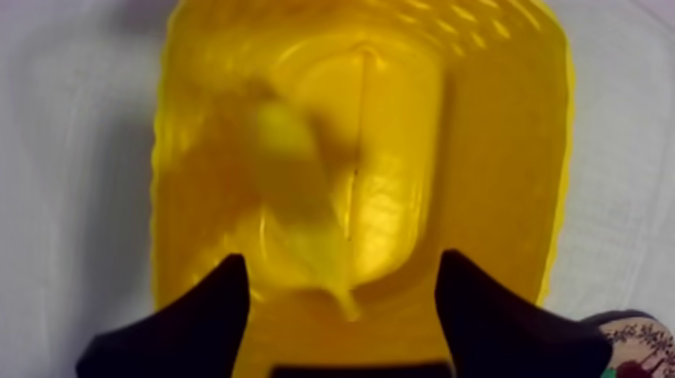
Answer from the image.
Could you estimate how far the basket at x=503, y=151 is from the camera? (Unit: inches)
8.1
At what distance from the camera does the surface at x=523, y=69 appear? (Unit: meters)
0.183
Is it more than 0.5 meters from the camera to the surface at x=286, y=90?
No.
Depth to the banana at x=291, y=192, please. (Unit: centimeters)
26.3
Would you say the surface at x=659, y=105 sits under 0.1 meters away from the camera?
No.
